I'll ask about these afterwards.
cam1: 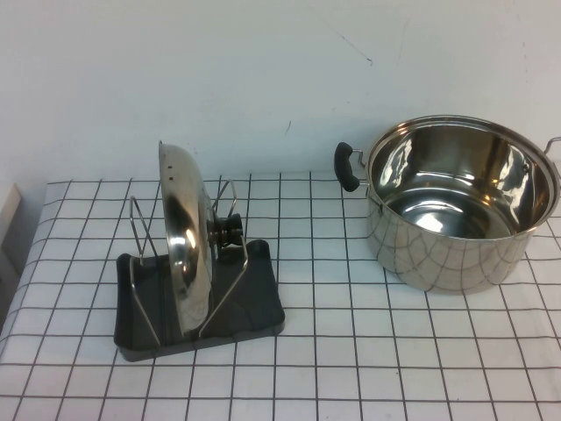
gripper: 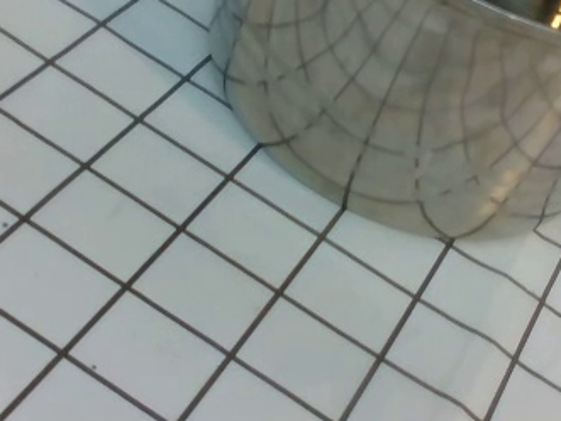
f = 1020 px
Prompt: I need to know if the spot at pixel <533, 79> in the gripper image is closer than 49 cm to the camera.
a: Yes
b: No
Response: a

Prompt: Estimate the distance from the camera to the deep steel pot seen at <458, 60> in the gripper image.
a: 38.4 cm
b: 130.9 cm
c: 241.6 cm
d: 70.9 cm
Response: a

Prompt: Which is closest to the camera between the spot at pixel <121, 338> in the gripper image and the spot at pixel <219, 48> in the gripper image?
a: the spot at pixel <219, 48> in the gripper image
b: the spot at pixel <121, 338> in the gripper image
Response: b

